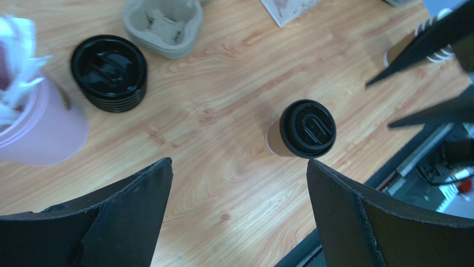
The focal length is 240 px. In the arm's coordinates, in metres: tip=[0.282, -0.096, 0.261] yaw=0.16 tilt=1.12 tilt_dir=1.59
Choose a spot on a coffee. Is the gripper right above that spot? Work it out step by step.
Coffee: pixel (307, 128)
Going straight down, the gripper lands at: (197, 181)
Offset right in the image ≈ 0.139 m
Offset up in the image ≈ 0.073 m
Image right, in the arm's axes = (cos(yaw), sin(yaw)) = (cos(0.16), sin(0.16)) = (0.987, 0.159)
Image up, in the arm's axes = (-sin(yaw), cos(yaw)) = (-0.159, 0.987)
Move = offset right · image right + offset up · image up = 0.139 · (0.987, 0.159) + 0.073 · (-0.159, 0.987) = (0.126, 0.094) m
Target = tip + move = (0.282, -0.096) + (0.126, 0.094) = (0.408, -0.002) m
Distance to move = √(0.126² + 0.094²) = 0.157 m
Lined up (within 0.02 m)? 0.157 ≥ 0.02, so no
